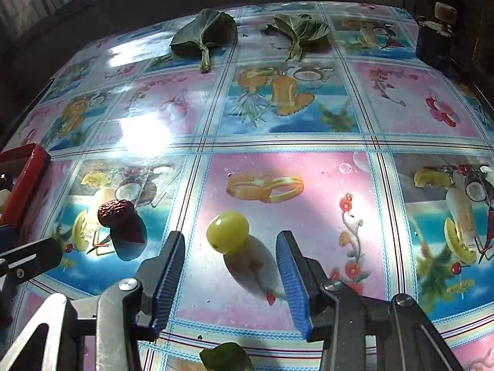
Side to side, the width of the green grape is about 2.3 cm.
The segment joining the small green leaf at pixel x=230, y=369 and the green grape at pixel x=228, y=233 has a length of 7.8 cm.
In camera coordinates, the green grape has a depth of 13.7 cm.
